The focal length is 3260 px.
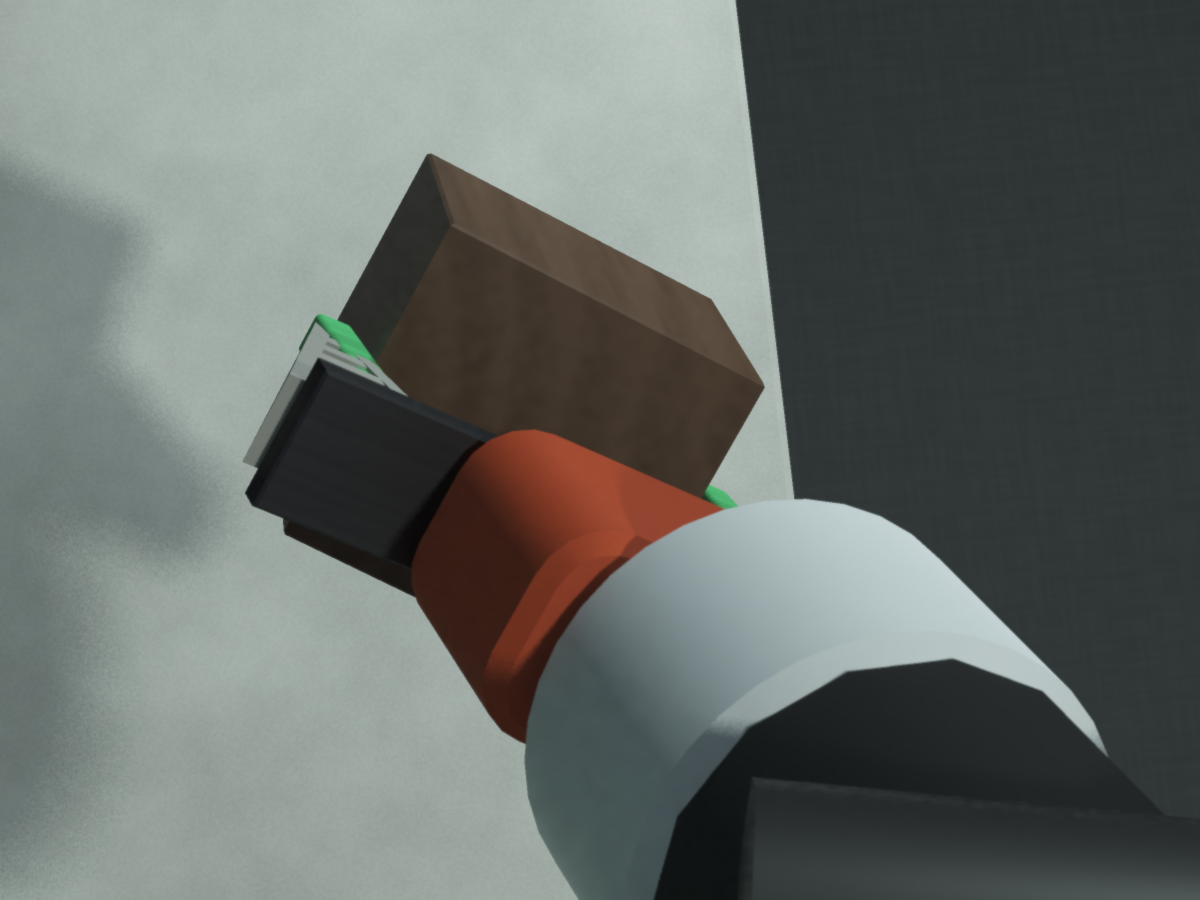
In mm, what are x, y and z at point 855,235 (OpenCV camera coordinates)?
(130, -109, 1659)

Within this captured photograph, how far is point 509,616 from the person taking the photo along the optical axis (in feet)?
1.493

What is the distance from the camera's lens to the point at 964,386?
5.374 feet

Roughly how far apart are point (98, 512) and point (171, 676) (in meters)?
0.048

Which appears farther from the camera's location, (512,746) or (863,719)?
(512,746)

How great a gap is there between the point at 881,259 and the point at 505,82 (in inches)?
31.19

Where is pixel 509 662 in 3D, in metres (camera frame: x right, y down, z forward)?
(-0.013, 0.030, 0.455)

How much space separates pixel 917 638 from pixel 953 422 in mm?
1224

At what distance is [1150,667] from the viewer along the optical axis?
5.250 feet

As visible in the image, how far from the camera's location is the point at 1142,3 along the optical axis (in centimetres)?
169.2

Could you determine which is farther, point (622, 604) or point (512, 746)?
point (512, 746)

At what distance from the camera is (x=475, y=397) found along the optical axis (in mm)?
542

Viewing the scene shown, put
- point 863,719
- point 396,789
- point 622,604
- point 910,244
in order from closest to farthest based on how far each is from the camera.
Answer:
point 863,719 < point 622,604 < point 396,789 < point 910,244

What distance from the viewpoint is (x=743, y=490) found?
852 mm

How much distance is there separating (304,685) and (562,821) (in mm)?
402

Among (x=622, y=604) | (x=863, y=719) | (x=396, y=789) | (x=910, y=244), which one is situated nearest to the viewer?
(x=863, y=719)

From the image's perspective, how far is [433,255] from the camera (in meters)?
0.535

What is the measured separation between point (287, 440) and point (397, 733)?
14.32 inches

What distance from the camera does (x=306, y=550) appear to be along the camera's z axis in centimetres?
84.8

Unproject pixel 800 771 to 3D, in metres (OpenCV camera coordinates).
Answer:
(0.025, 0.039, 0.399)

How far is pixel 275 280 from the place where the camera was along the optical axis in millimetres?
867

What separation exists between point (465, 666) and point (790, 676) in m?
0.068
